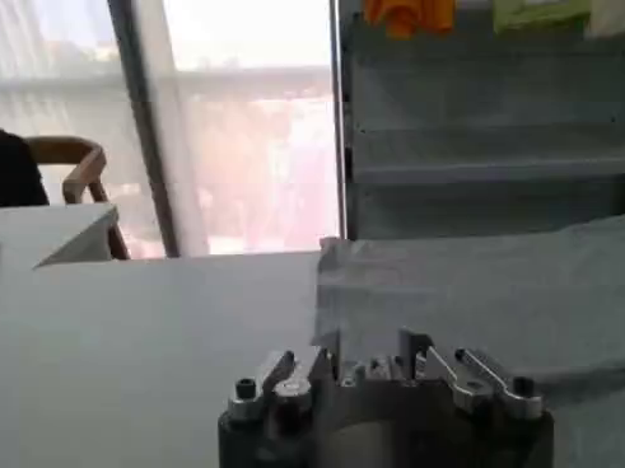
Q: What distance is the point at (x=19, y=239) from the camera at in inches?
A: 21.4 inches.
Q: depth check: the point at (x=518, y=153) vs the point at (x=218, y=99), which is farther
A: The point at (x=218, y=99).
Q: Which object, the point at (x=589, y=398) or the point at (x=275, y=64), has more distance to the camera?
A: The point at (x=275, y=64).
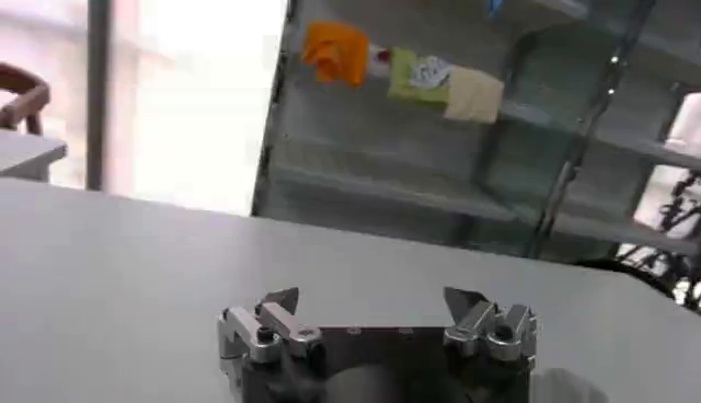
Q: What distance is the point at (x=440, y=129) from the camera at in inches?
A: 60.7 inches.
Q: depth check: the point at (x=234, y=142) vs the point at (x=577, y=164), which is farther
A: The point at (x=234, y=142).
Q: Which object, the point at (x=149, y=278) or the point at (x=669, y=382), has more distance to the camera?
A: The point at (x=669, y=382).
